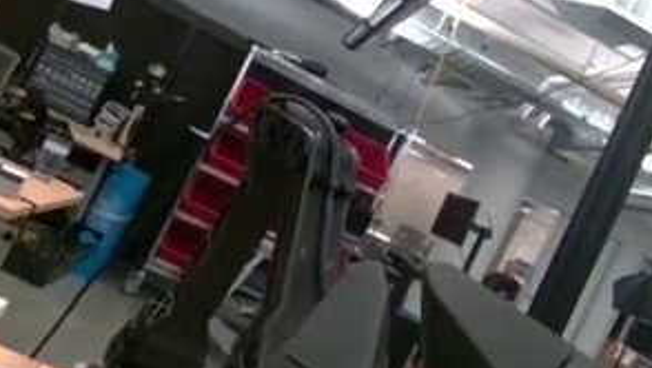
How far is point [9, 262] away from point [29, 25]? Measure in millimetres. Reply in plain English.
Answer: Going straight from point [9, 262] to point [29, 25] covers 1488mm.
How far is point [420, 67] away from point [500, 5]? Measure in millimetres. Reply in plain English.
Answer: Going straight from point [420, 67] to point [500, 5] covers 671mm.
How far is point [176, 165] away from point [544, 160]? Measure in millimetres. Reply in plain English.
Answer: Going straight from point [176, 165] to point [544, 160] covers 2357mm.
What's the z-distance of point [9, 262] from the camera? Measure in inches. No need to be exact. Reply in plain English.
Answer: Point [9, 262] sits 116in from the camera.
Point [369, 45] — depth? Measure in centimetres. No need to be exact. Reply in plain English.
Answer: Measured from the camera, point [369, 45] is 456cm away.
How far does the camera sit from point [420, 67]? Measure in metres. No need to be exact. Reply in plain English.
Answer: The estimated depth of point [420, 67] from the camera is 4.61m.
